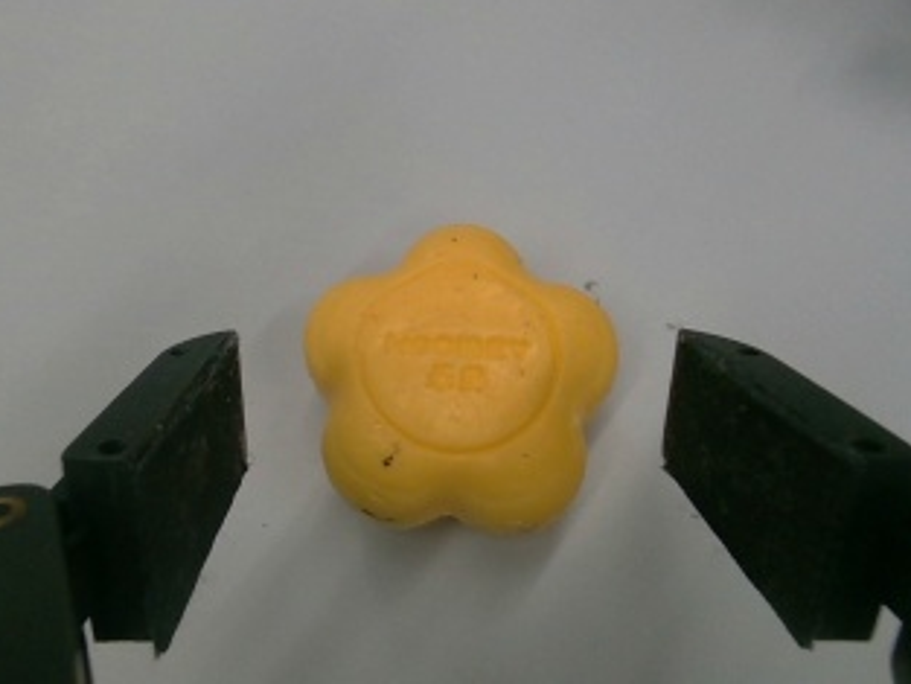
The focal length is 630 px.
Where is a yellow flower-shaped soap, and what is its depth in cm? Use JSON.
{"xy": [461, 350], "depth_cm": 12.2}
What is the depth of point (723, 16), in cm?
19.3
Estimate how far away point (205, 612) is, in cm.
13.8
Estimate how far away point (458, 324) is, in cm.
12.4
